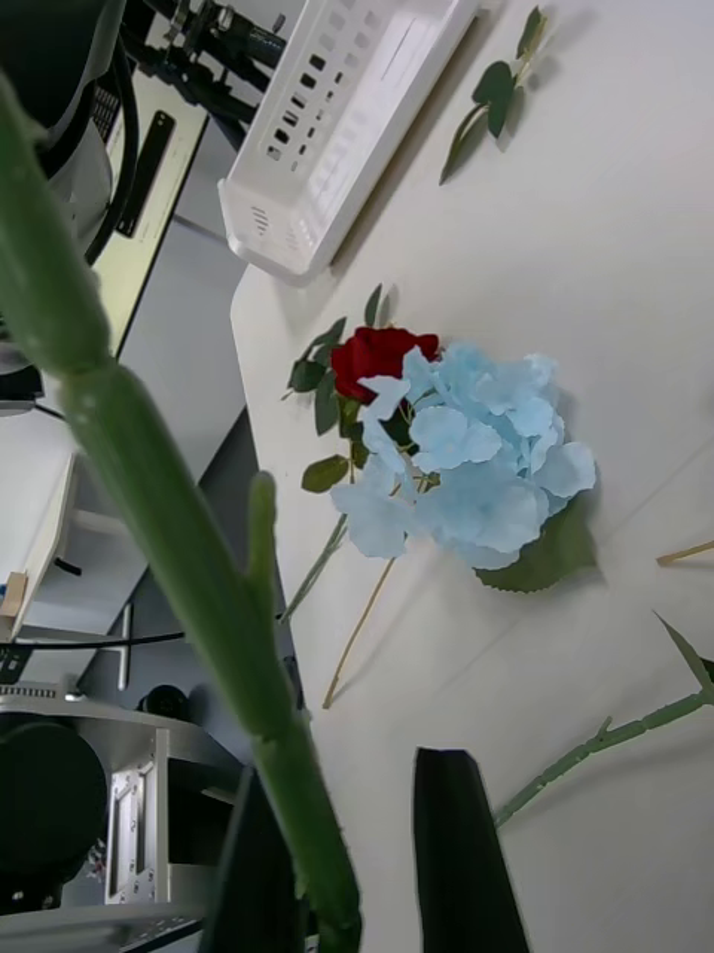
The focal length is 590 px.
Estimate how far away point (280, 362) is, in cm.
77.8
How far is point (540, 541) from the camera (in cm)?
33.3
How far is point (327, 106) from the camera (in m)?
0.80
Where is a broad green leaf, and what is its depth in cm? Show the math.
Location: (565, 544)
Opposite edges: (504, 590), (587, 530)
Span in the image = √((587 − 504)² + (590 − 530)²) = 102 px
Actual span ≈ 5.9 cm
Distance = focal length × actual span / span in the image = 590 × 5.9 / 102 = 34.1 cm
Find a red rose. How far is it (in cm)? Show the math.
Location: (365, 352)
Opposite edges: (335, 385), (410, 334)
Span in the image = √((410 − 335)² + (385 − 334)²) = 91 px
Actual span ≈ 7.2 cm
Distance = focal length × actual span / span in the image = 590 × 7.2 / 91 = 46.7 cm
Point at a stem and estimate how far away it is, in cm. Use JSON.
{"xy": [601, 739], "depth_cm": 27.8}
